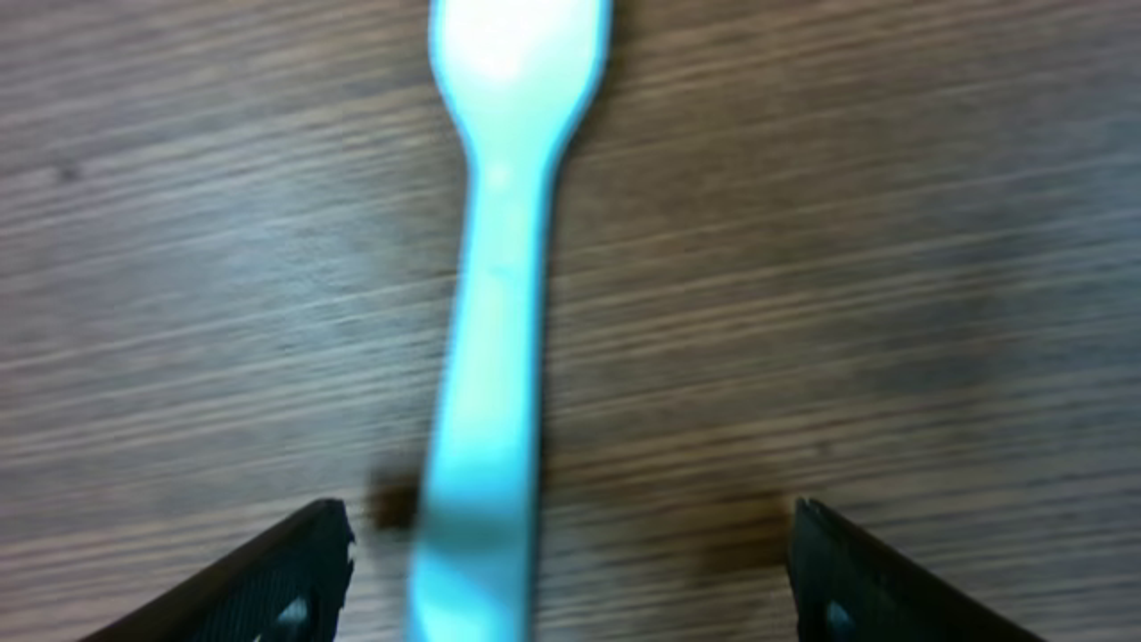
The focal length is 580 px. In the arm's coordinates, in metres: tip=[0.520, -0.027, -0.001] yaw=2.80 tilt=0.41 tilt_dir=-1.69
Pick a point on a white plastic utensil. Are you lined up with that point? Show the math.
White plastic utensil: at (503, 304)
Where the gripper would land: (571, 506)
Error right in the picture ≈ -0.011 m
Error up in the picture ≈ 0.037 m
Picture right, in the arm's axes = (cos(yaw), sin(yaw)) = (cos(2.80), sin(2.80)) = (-0.942, 0.335)
Picture up, in the arm's axes = (-sin(yaw), cos(yaw)) = (-0.335, -0.942)
Move = error right × picture right + error up × picture up = -0.011 × (-0.942, 0.335) + 0.037 × (-0.335, -0.942) = (-0.002, -0.039) m
Goal = tip + move = (0.520, -0.027) + (-0.002, -0.039) = (0.518, -0.066) m
Distance to move = √((-0.002)² + (-0.039)²) = 0.039 m
Lined up (within 0.02 m)? 0.039 ≥ 0.02, so no
